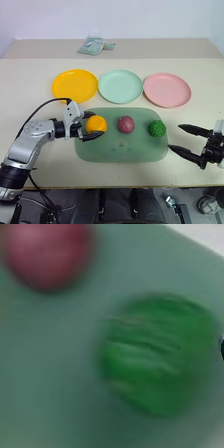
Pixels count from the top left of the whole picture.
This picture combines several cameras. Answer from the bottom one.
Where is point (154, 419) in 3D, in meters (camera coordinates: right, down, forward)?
(0.021, 0.042, 0.192)

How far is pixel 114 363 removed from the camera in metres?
0.171

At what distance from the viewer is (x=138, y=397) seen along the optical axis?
17.0cm

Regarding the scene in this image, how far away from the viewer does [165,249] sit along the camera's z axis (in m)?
0.272

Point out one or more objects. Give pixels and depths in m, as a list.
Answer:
- green ball [156, 353]: 0.170 m

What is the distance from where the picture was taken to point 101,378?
0.677 feet

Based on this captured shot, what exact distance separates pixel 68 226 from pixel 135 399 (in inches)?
4.39

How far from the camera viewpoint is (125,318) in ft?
0.586

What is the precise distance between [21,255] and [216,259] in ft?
0.438

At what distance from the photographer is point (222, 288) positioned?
24.7 cm

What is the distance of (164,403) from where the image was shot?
17.1 cm

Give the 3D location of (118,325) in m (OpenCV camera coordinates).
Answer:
(0.003, -0.005, 0.177)

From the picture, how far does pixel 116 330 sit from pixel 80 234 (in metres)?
0.080

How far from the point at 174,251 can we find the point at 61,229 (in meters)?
0.090

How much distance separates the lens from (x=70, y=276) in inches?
9.00
